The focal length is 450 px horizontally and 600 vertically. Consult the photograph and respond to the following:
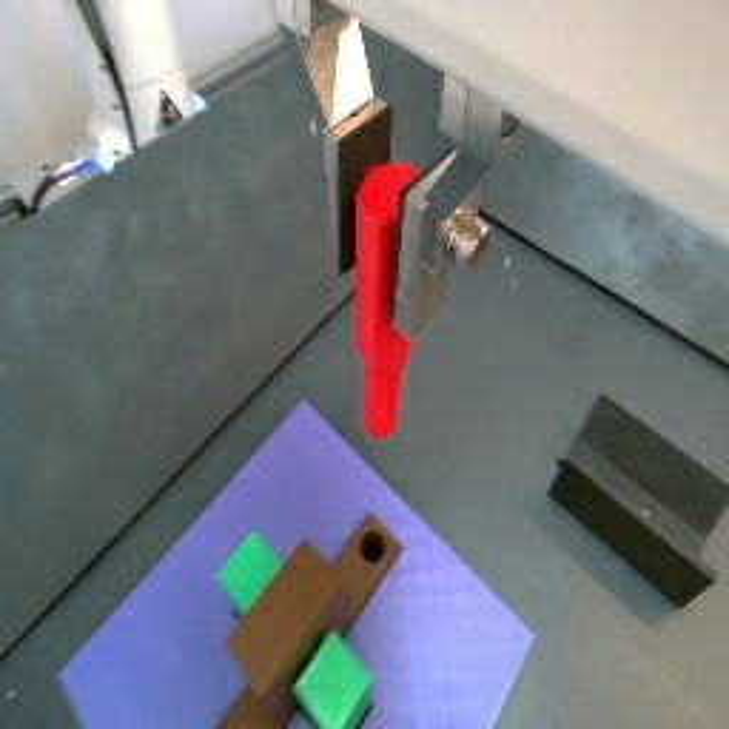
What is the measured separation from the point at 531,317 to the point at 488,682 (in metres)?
0.330

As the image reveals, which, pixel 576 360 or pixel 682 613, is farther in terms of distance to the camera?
pixel 576 360

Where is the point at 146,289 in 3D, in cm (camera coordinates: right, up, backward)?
(-19.4, 5.5, -41.2)

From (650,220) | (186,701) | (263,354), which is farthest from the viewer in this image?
(650,220)

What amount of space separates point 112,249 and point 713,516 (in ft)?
1.823

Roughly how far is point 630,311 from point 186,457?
515 millimetres

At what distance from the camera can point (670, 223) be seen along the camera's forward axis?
506mm

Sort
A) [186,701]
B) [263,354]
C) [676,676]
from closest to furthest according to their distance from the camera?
[186,701]
[676,676]
[263,354]

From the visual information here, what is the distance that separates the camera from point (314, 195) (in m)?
0.512

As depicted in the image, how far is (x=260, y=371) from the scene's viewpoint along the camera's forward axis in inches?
18.66

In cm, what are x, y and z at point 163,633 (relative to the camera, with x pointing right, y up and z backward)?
(-13.4, -14.0, -30.9)

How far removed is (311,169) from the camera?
20.11 inches

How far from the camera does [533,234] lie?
1.904ft

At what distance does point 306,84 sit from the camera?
50.6 centimetres

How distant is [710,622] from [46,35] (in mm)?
1032

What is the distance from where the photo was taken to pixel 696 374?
0.482m

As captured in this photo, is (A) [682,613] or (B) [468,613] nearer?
(B) [468,613]

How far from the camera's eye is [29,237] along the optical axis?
1.177ft

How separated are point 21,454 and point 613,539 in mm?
495

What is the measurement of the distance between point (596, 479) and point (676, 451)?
3.56 inches

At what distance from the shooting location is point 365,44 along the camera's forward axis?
1.789 ft

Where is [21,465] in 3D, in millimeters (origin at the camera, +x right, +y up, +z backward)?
(-268, -59, -353)

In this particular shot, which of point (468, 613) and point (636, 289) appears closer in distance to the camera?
point (468, 613)
